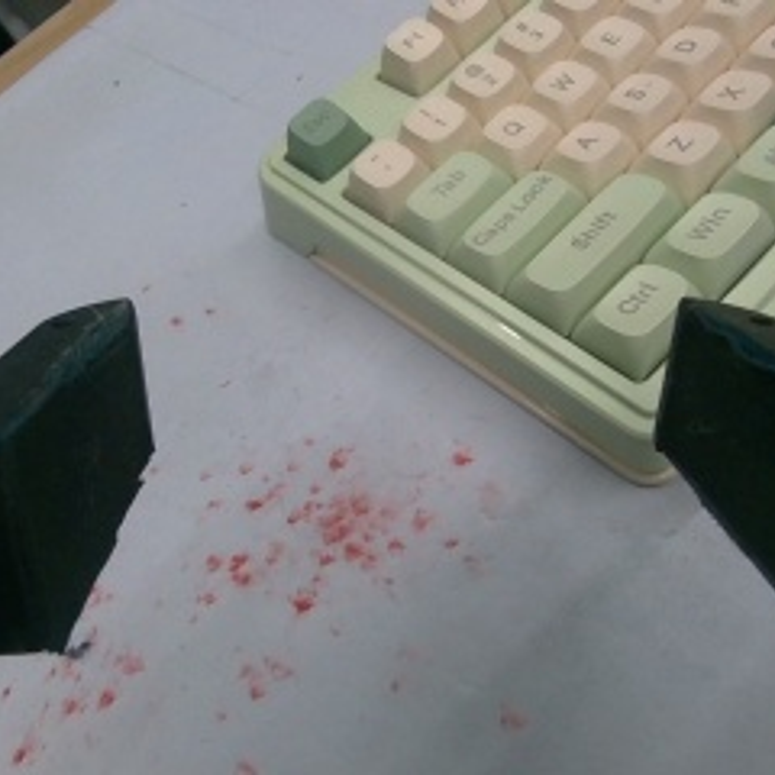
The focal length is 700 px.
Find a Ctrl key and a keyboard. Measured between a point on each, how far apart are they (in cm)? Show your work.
Ctrl key: at (621, 330), depth ≈ 13.9 cm
Keyboard: at (582, 159), depth ≈ 16.4 cm
Difference in the image plane ≈ 4.2 cm
Depth difference = 16.4 - 13.9 = 2.5 cm
Total distance = sqrt(difference in the image plane^2 + depth difference^2) = sqrt(4.2^2 + 2.5^2) = 4.9 cm
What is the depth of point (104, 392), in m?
0.090
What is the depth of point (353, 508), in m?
0.171
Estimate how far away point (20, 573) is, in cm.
7.3
